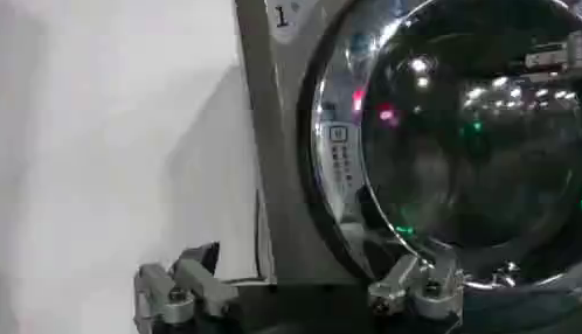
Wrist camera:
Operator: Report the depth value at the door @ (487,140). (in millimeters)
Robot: about 635mm
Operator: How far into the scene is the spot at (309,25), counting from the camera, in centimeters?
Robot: about 59.9cm
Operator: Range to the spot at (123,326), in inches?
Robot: about 51.4in
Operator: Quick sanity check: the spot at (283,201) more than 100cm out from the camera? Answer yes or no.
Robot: no
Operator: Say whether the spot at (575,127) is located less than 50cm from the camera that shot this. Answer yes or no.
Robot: no
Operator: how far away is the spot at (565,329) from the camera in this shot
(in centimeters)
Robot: about 61.2cm
